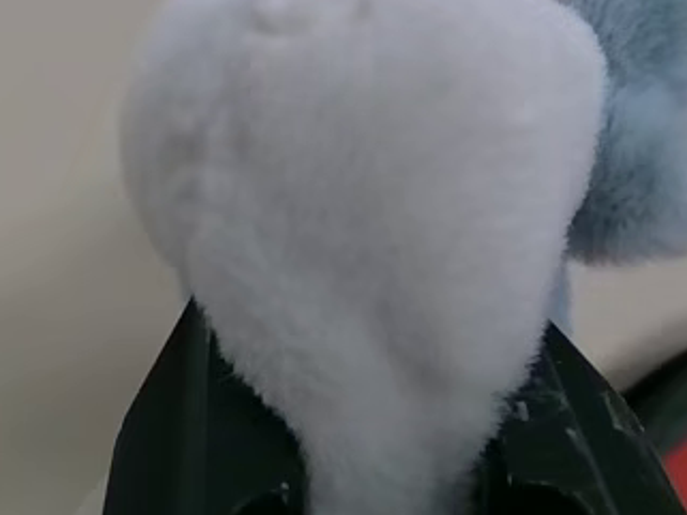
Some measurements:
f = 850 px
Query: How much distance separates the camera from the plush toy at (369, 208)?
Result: The z-distance from the camera to the plush toy at (369, 208) is 6.3 cm.
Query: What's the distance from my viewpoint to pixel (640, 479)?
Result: The camera's distance to pixel (640, 479) comes out to 6.6 cm.
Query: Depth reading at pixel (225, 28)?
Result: The distance from the camera to pixel (225, 28) is 6.3 cm.
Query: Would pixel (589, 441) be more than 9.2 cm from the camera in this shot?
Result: no
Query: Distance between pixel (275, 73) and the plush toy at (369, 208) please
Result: The Euclidean distance from pixel (275, 73) to the plush toy at (369, 208) measures 1.2 cm.
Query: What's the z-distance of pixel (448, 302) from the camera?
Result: The camera's distance to pixel (448, 302) comes out to 6.5 cm.
